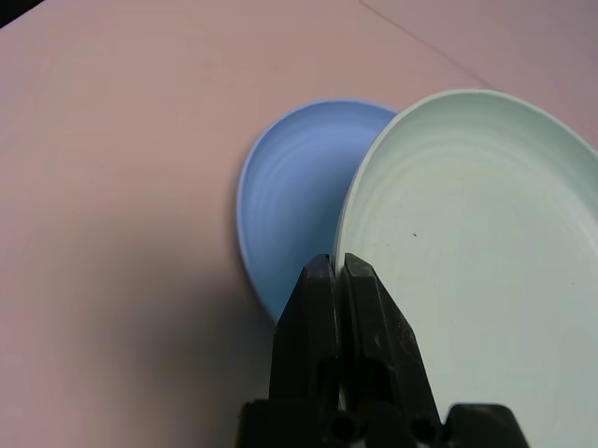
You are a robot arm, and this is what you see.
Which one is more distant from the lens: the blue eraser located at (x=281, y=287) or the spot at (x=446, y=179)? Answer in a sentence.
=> This photo doesn't show any blue eraser.
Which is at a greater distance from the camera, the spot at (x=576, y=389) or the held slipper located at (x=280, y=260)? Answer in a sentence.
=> I don't see any held slipper in this image.
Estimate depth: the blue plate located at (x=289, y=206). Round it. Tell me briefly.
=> Depth: 22 cm.
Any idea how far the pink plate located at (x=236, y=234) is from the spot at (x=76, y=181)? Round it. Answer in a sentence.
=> I can't answer that: there isn't a pink plate in the photo.
